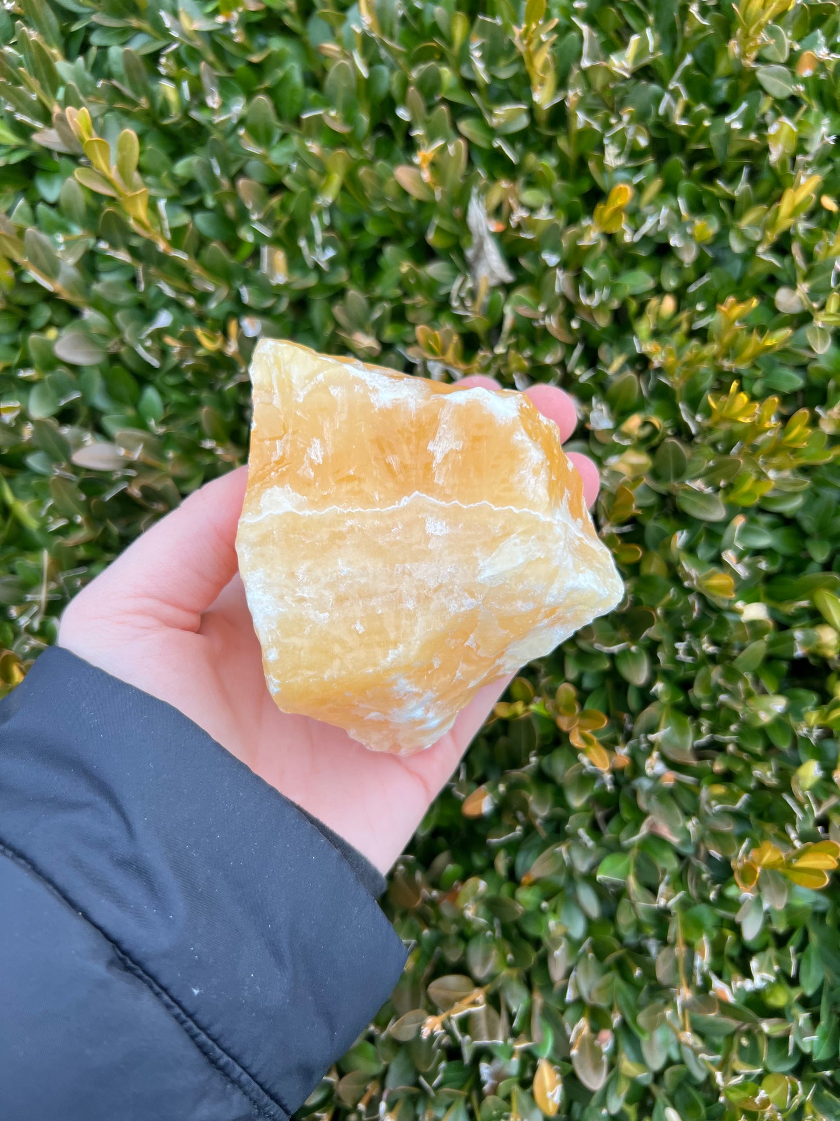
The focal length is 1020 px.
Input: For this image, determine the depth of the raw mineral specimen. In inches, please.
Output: roughly 8.8 inches
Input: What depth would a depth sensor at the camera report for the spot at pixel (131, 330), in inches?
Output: roughly 10.0 inches
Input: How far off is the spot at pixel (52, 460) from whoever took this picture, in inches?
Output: roughly 10.3 inches
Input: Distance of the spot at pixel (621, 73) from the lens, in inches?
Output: roughly 9.9 inches
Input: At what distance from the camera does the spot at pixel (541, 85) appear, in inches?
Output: roughly 9.9 inches
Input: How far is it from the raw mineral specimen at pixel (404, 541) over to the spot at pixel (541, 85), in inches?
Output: roughly 4.8 inches
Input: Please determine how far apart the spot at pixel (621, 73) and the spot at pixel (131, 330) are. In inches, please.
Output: roughly 5.4 inches
